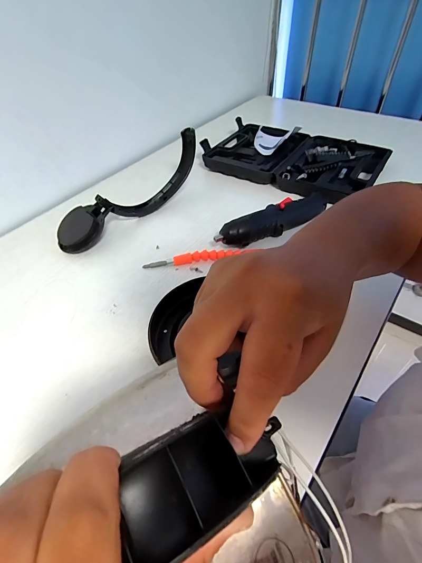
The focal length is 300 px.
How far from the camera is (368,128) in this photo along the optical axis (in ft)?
2.866

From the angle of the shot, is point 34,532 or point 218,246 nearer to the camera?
point 34,532

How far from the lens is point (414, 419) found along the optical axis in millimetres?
263

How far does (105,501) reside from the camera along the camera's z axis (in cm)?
8.6

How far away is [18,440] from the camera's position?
0.310 m

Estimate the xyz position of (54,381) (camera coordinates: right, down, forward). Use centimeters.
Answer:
(-18.1, 11.5, 34.7)

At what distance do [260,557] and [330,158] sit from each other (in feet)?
2.146

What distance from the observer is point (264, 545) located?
0.140 m

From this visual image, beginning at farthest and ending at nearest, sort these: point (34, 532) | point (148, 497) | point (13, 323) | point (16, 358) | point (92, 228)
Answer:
point (92, 228) → point (13, 323) → point (16, 358) → point (148, 497) → point (34, 532)

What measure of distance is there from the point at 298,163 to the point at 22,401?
2.003 feet

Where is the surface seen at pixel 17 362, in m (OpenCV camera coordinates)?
(-0.238, 0.099, 0.369)

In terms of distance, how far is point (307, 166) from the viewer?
2.003 feet

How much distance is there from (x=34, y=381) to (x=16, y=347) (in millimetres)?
63

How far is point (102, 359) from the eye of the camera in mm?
365

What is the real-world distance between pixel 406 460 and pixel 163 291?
32.2 cm

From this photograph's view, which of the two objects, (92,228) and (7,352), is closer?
(7,352)

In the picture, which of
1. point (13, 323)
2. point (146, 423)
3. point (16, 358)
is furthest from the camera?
point (13, 323)

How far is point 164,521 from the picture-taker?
0.346 ft

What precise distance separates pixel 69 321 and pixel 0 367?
0.300 ft

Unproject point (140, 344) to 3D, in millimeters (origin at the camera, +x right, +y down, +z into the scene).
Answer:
(-88, 78, 375)

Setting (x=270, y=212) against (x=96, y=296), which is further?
(x=270, y=212)

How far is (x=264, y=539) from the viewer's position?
14.0 centimetres

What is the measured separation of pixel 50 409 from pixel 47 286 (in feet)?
0.649
